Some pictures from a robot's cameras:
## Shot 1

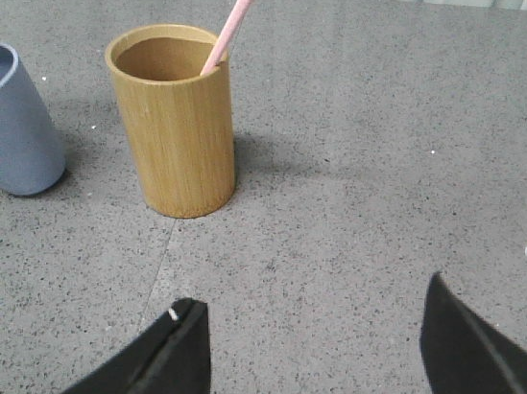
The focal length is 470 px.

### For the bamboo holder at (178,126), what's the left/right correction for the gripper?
left by 9.1 centimetres

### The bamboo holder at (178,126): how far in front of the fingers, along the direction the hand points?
approximately 22.4 centimetres

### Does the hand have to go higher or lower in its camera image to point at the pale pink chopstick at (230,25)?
up

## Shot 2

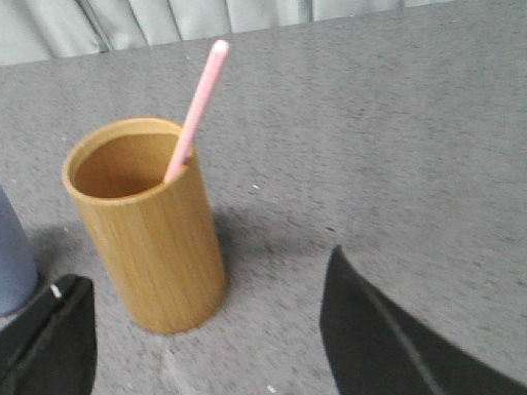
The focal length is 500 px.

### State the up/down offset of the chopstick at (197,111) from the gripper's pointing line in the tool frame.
up by 0.7 centimetres

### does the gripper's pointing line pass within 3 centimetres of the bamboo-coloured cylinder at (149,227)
no

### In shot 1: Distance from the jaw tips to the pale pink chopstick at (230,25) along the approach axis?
approximately 21.6 centimetres

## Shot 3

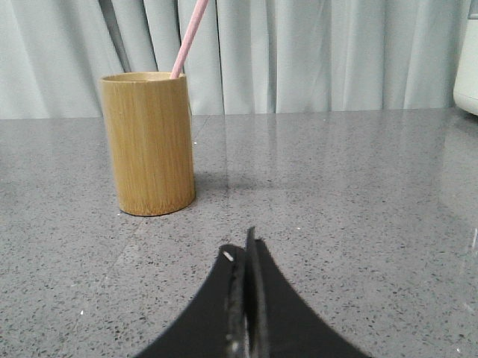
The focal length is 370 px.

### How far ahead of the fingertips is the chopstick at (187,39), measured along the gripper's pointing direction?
approximately 24.3 centimetres

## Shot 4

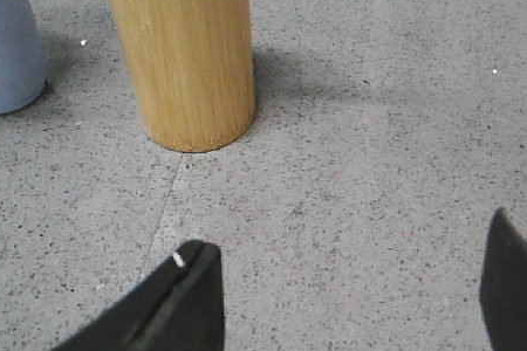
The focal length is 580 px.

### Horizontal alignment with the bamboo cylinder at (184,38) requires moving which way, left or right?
left

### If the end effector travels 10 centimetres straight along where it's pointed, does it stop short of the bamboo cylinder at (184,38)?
yes

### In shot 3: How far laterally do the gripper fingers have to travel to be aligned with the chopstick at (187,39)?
left by 4.7 centimetres

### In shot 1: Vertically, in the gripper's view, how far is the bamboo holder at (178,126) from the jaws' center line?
up by 0.4 centimetres

